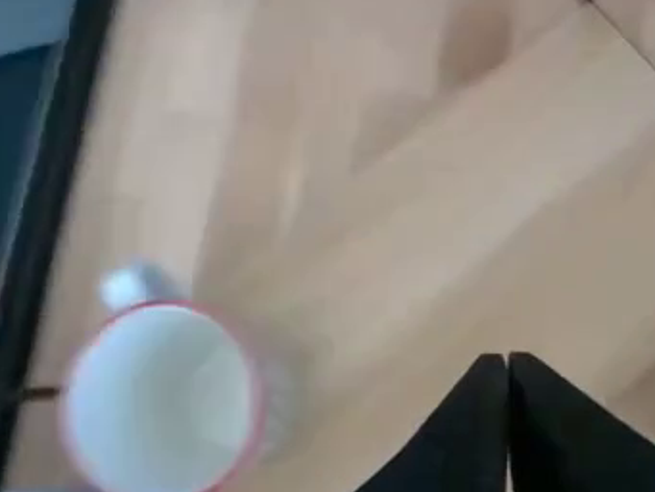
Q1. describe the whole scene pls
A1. A blurry view looks down on a light wood-look surface with a white mug at the lower left, its opening facing the camera. Black gripper fingers come in from the bottom right, and a dark strip runs along the left edge.

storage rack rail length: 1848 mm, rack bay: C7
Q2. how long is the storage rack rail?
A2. 1848 mm

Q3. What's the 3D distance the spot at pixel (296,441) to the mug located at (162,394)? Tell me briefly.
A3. About 4.3 in.

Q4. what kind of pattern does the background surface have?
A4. It has a pale wood-like pattern with lighter and darker tan patches.

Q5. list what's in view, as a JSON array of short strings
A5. ["white mug with a pinkish-red rim", "wood-look surface", "black gripper fingers", "dark strip along the left edge"]

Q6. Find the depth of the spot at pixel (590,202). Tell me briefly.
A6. 13.8 in from the camera.

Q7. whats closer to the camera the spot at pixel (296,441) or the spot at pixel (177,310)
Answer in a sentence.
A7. That's the spot at pixel (177,310).

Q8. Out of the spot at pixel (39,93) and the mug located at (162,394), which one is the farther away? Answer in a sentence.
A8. The spot at pixel (39,93) sits farther back.

